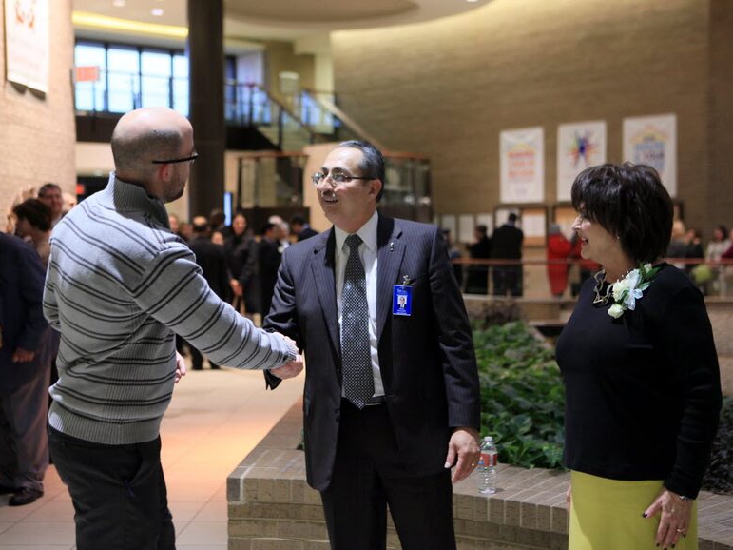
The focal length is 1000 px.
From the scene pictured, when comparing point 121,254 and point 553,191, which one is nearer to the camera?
point 121,254

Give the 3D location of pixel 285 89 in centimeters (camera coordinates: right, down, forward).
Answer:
(-240, -549, 2978)

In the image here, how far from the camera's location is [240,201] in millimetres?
23516

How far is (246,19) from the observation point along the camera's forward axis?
26968 millimetres

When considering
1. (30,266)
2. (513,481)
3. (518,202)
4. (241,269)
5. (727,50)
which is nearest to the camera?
(513,481)

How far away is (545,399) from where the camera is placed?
6518 mm

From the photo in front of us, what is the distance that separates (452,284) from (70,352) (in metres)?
1.16

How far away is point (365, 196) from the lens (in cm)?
317

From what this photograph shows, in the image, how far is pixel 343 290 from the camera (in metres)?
3.16

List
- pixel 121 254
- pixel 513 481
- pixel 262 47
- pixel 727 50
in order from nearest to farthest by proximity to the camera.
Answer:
pixel 121 254 → pixel 513 481 → pixel 727 50 → pixel 262 47

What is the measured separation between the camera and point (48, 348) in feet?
21.4

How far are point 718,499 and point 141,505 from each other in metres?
2.56

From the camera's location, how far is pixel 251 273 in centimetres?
1361

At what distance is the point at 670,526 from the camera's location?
8.56ft

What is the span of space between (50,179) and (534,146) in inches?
549

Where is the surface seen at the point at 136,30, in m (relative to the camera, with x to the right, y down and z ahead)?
(-7.16, -7.59, 31.21)

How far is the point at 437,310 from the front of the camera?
3.09 metres

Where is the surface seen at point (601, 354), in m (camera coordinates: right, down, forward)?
(0.64, 0.22, 2.72)

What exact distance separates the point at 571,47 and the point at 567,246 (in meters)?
7.70

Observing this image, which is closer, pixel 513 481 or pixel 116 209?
pixel 116 209

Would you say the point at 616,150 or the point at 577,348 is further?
the point at 616,150

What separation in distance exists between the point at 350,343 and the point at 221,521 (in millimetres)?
3018

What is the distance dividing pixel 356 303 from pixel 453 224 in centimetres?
2317
